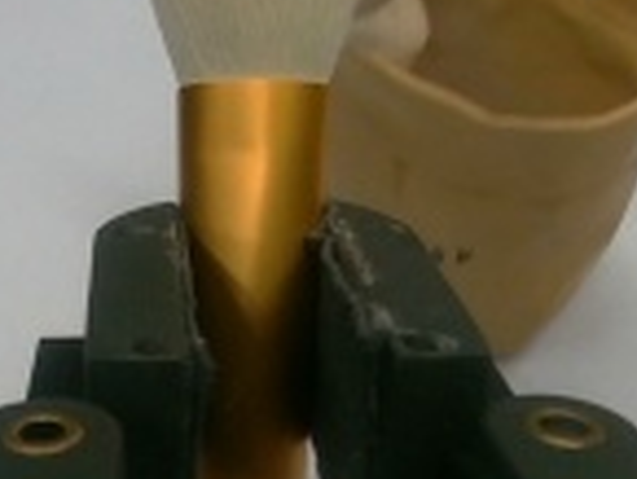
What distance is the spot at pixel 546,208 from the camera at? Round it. I'd say 20 cm.
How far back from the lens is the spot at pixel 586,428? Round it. Close to 8 cm.
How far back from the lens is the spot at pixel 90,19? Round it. 33 cm, roughly.
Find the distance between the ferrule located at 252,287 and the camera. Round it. I'd say 9 cm.
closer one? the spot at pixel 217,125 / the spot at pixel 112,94 The spot at pixel 217,125 is closest.
